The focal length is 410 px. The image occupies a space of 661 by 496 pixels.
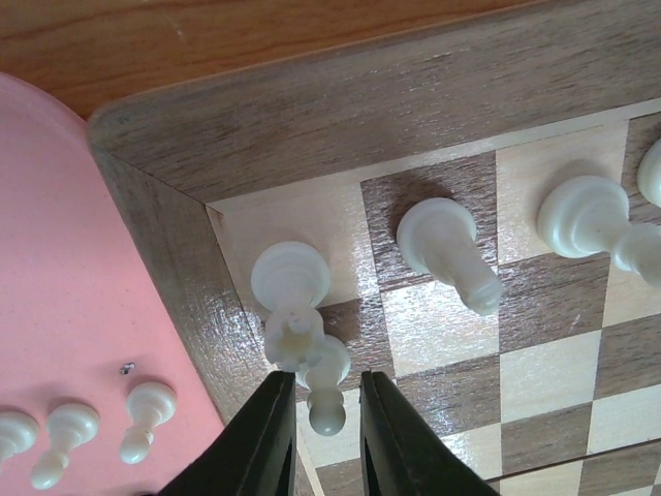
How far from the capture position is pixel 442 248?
0.258 ft

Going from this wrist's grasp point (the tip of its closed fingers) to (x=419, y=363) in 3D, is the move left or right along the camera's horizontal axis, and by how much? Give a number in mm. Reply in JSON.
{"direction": "right", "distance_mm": 25}

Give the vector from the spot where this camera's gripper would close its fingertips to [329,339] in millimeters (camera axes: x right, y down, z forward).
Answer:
(0, -11, 9)

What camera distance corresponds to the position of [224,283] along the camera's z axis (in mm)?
95

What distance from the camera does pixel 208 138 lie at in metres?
0.080

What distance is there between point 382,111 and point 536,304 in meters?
0.068

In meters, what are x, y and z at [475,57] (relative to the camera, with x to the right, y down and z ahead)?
(0.029, -0.038, 0.079)

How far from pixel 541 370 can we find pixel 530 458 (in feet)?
0.135

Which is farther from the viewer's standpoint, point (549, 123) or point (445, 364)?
point (445, 364)

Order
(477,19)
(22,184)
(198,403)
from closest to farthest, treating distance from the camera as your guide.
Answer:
(477,19) < (22,184) < (198,403)

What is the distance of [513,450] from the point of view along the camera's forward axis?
13.6cm

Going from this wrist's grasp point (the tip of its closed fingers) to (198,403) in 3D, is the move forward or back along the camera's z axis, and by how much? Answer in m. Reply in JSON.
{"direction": "forward", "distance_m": 0.044}

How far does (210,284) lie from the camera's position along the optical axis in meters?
0.095

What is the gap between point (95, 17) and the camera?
0.089m

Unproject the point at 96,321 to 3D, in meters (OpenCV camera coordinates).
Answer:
(-0.070, 0.022, 0.121)

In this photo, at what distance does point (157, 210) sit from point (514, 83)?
0.079 m

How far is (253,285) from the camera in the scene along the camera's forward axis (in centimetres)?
9.3

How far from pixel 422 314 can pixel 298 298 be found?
0.035 meters

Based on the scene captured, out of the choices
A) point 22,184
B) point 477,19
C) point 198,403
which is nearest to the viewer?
point 477,19

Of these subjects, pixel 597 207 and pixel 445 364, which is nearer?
pixel 597 207

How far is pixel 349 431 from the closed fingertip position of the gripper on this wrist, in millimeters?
35

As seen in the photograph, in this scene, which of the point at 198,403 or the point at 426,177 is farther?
the point at 198,403

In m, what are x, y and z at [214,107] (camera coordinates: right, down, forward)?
(-0.022, -0.027, 0.078)

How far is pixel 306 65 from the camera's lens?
0.252 ft

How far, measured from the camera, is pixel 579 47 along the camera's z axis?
8.0 cm
